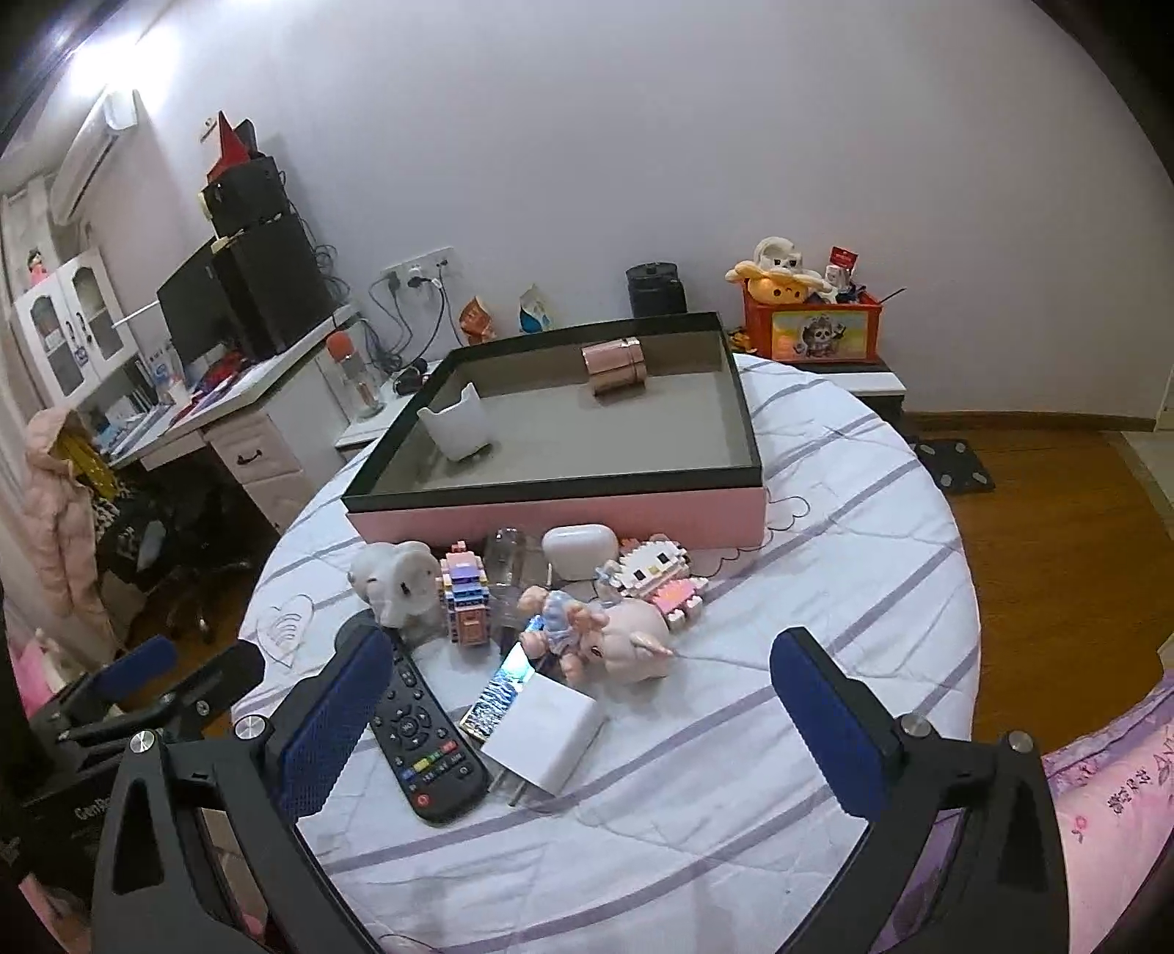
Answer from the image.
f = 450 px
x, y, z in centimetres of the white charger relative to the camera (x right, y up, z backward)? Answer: (-1.4, -10.2, -18.5)
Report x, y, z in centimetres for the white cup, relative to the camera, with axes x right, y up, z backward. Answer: (-10.1, 6.1, -36.0)
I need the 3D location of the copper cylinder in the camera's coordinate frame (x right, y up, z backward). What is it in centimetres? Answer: (3.1, 12.0, -38.5)
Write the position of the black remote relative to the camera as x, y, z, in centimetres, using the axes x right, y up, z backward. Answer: (-7.8, -12.2, -19.8)
